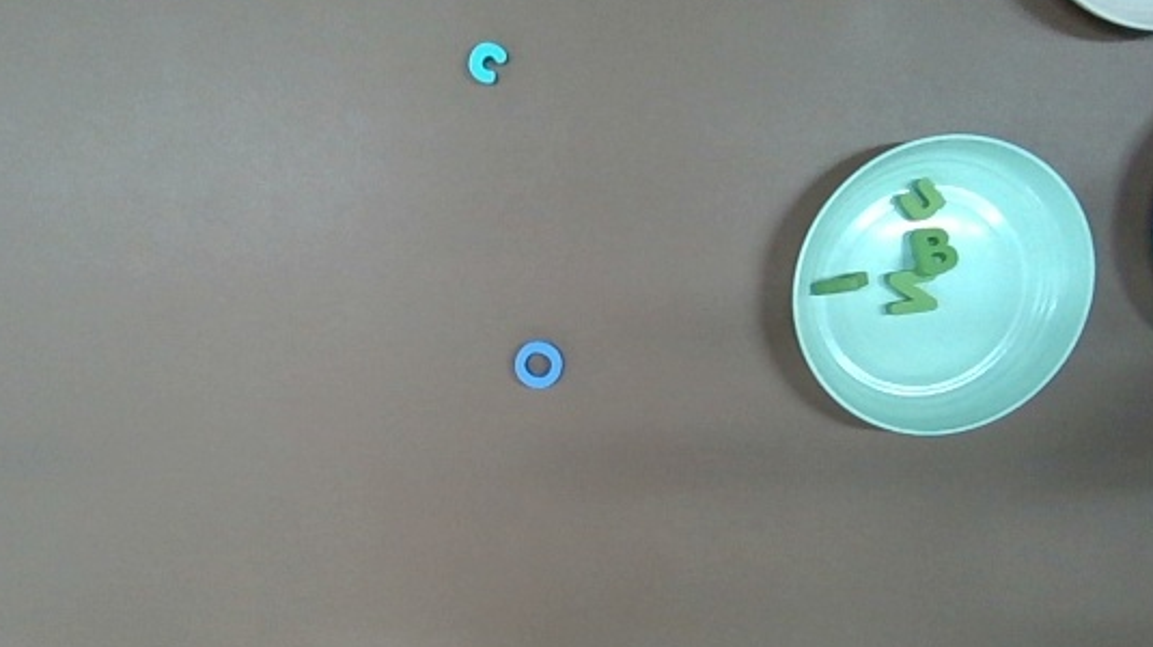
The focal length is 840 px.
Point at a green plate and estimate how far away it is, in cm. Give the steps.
Pixel: (919, 369)
Edge pixels: (832, 395), (1055, 173)
Size in the image = sqrt((1055 - 832)**2 + (395 - 173)**2) = 315 px
Actual size ~ 19.8 cm
Depth = focal length * actual size / size in the image = 840 * 19.8 / 315 = 52.8 cm
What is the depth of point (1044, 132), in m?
0.553
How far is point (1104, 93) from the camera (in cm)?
54.8
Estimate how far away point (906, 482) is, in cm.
60.1
